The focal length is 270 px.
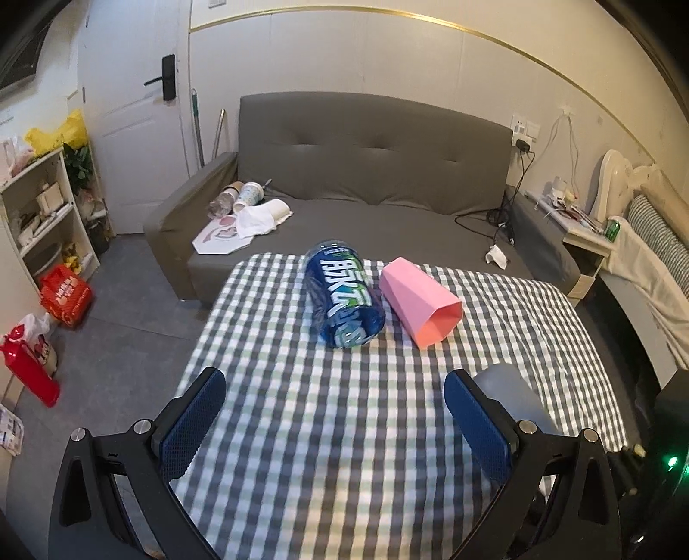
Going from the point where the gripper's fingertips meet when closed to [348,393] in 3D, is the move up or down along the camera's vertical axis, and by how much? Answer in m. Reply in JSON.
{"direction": "down", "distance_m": 0.059}

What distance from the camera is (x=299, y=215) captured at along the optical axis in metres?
0.916

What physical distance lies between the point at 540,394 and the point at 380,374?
0.199 m

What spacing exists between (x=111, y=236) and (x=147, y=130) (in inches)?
34.78

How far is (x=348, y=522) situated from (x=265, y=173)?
1.120m

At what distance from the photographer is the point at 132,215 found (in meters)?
1.301

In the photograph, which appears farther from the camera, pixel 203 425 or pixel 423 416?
pixel 423 416

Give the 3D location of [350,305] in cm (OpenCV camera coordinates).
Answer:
(1.4, 0.9, 23.2)

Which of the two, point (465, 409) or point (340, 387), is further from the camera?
point (340, 387)

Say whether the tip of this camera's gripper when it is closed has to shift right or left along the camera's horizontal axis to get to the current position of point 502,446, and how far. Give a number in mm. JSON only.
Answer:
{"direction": "right", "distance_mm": 50}

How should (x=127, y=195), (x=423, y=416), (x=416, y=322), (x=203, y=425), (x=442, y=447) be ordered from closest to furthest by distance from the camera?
(x=203, y=425) < (x=442, y=447) < (x=423, y=416) < (x=416, y=322) < (x=127, y=195)

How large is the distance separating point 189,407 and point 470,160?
3.845 feet

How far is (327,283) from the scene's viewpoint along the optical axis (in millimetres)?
257

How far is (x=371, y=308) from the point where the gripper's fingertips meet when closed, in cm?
11.4

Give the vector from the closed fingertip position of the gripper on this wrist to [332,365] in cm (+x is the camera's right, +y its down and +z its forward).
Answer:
(-0.2, 3.7, 13.0)

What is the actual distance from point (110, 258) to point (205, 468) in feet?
5.678

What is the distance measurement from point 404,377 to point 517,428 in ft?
0.644

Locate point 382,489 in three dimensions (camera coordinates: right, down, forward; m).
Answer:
(0.038, 0.158, 0.171)

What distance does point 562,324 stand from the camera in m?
0.313

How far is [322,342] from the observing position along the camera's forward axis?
11.10 inches

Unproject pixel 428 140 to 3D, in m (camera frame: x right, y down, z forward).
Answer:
(0.366, -0.606, 0.869)

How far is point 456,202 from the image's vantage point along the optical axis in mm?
986

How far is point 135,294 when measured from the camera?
1.017m

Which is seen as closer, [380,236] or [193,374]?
[193,374]

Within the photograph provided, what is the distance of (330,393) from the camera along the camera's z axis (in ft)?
0.781

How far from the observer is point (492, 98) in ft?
2.502

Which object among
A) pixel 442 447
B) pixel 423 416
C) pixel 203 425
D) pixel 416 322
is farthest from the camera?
pixel 416 322
